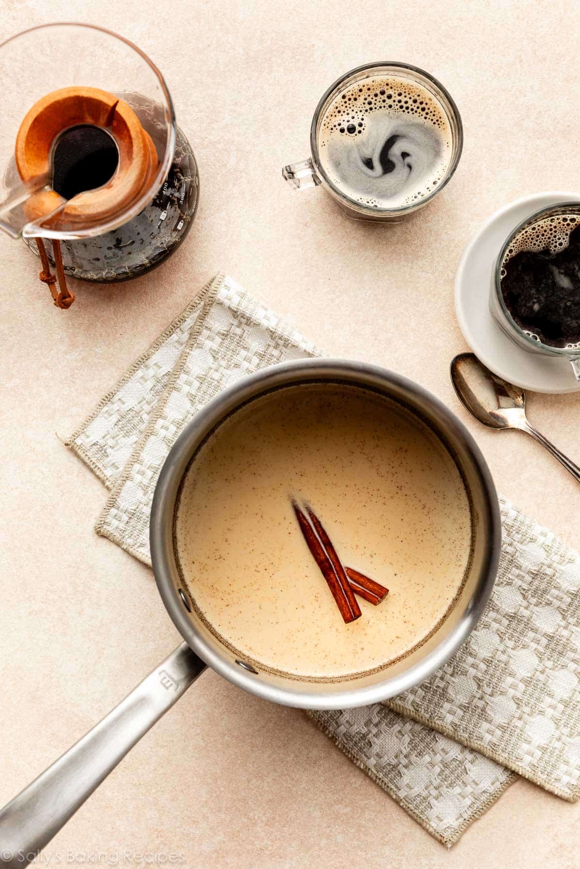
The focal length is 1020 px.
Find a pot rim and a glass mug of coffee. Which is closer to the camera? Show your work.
Pot rim: at (168, 512), depth ≈ 54.3 cm
Glass mug of coffee: at (381, 142), depth ≈ 61.8 cm
Depths: 54.3 < 61.8
Answer: pot rim
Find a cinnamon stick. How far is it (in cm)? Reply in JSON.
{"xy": [327, 568], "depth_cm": 58.3}
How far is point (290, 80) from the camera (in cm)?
63.1
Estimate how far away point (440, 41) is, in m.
0.63
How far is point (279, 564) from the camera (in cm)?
58.6
